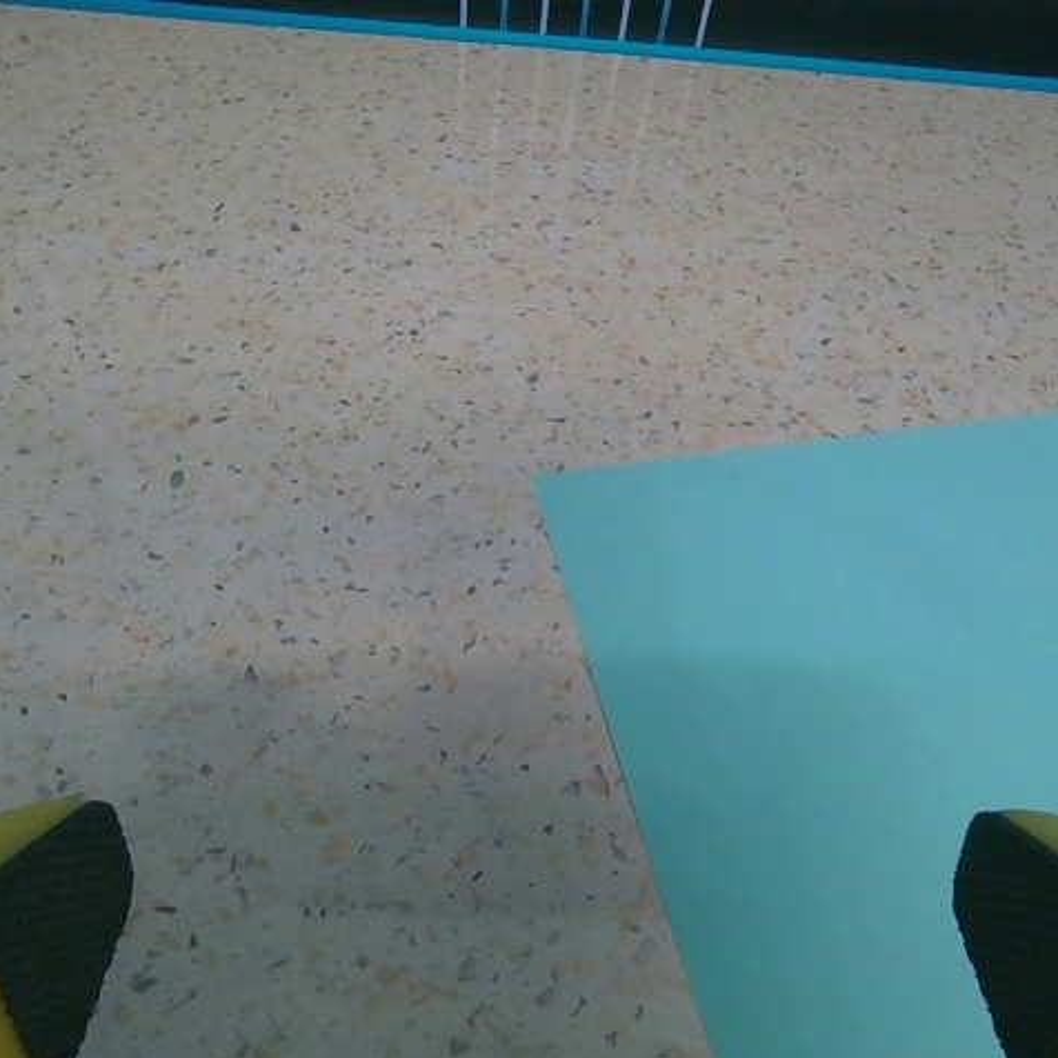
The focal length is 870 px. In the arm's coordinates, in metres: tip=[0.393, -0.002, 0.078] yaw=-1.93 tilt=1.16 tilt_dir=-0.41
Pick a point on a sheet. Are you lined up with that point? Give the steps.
Sheet: at (907, 712)
Where the gripper would land if lowered straight down: (497, 987)
Gap right in the image ≈ 0.087 m
Gap up in the image ≈ 0.055 m
Image right, in the arm's axes = (cos(yaw), sin(yaw)) = (cos(-1.93), sin(-1.93)) = (-0.352, -0.936)
Image up, in the arm's axes = (-sin(yaw), cos(yaw)) = (0.936, -0.352)
Move = gap right × image right + gap up × image up = 0.087 × (-0.352, -0.936) + 0.055 × (0.936, -0.352) = (0.021, -0.101) m
New position = tip + move = (0.393, -0.002) + (0.021, -0.101) = (0.414, -0.103) m
Length of the move = √(0.021² + (-0.101)²) = 0.103 m
Lined up (within 0.02 m)? 0.103 ≥ 0.02, so no
